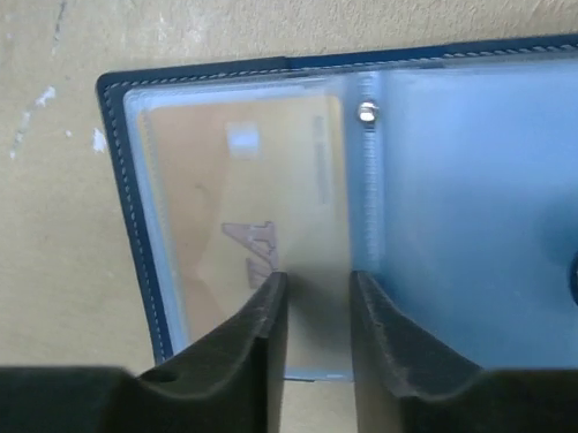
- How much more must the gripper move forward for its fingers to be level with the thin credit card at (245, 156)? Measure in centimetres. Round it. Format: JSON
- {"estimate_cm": 3}
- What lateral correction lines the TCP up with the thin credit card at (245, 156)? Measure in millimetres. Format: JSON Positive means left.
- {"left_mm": 22}
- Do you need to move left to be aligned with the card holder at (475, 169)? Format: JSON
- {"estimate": false}
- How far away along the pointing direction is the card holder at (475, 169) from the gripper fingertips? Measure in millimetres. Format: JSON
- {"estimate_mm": 17}
